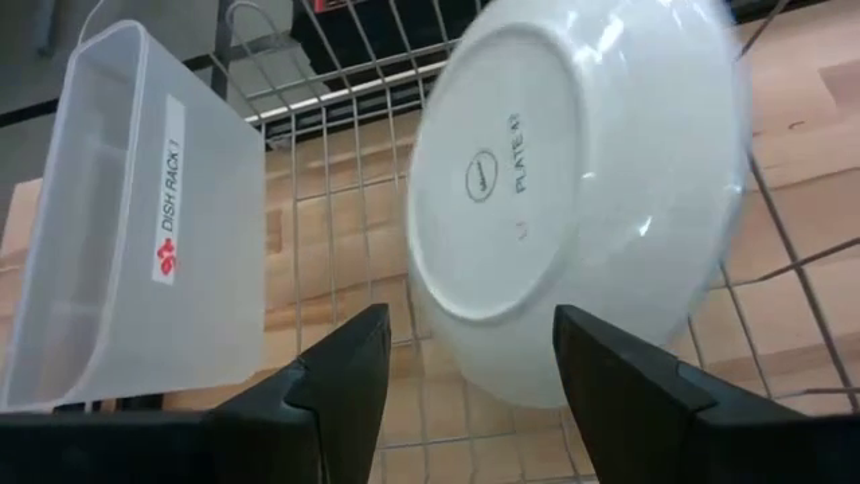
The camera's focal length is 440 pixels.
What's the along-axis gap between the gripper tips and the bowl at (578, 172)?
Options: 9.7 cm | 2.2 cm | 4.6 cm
4.6 cm
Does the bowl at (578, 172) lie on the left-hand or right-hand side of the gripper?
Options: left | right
right
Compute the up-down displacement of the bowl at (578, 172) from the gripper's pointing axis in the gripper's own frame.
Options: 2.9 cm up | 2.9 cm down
2.9 cm up
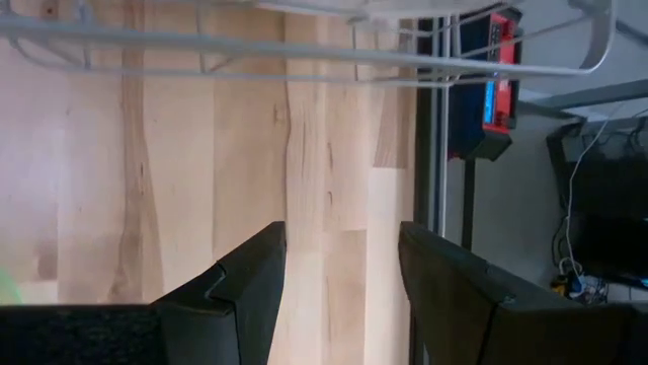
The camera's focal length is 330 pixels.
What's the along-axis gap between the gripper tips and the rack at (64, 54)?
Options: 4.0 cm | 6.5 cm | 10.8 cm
10.8 cm
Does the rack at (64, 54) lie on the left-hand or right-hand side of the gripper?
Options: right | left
left
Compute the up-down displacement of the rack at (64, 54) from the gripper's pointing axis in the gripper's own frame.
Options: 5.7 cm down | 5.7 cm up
5.7 cm up
